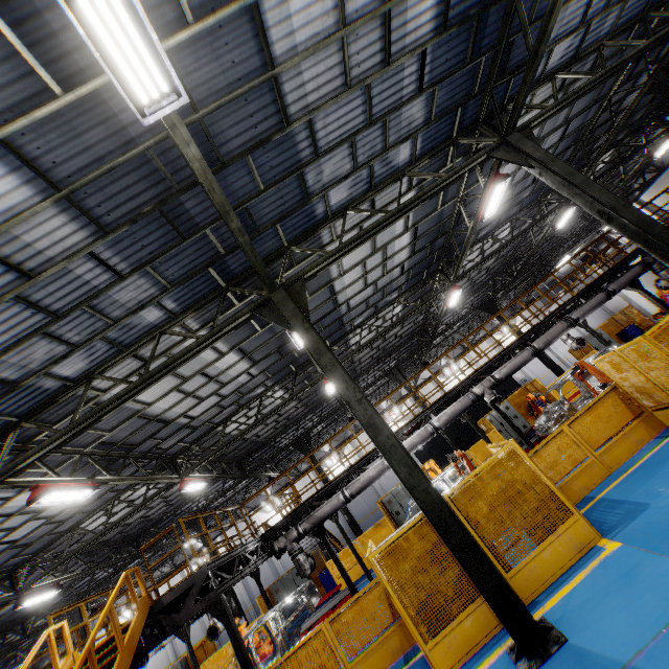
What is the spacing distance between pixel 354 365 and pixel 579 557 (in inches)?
591

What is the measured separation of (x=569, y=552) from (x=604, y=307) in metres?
40.9

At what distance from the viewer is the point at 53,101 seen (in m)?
4.22

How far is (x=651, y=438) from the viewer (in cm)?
872

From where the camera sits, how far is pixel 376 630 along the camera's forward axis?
8.00 m

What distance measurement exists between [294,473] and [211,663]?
1678 centimetres

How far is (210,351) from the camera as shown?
1053cm

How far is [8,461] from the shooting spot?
8.88 metres

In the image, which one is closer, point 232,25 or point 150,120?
point 150,120

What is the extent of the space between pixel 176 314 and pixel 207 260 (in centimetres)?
173

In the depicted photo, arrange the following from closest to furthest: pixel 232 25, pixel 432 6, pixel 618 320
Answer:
pixel 232 25 → pixel 432 6 → pixel 618 320

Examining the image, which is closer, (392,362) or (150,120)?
(150,120)

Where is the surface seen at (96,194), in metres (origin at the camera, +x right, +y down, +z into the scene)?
(-3.81, -2.24, 5.36)

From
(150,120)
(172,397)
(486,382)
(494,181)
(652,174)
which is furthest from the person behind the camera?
(652,174)

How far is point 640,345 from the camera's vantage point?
8.01 meters

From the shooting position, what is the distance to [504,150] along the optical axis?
356 inches

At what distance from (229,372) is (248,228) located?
246 inches

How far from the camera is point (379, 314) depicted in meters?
16.7

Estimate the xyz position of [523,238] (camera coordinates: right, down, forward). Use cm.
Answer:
(1184, -600, 2098)

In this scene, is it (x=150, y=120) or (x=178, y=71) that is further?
(x=178, y=71)

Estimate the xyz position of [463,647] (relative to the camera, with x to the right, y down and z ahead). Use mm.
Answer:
(2376, 5762, 6156)

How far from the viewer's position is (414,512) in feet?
64.0

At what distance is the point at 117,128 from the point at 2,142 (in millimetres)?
1351
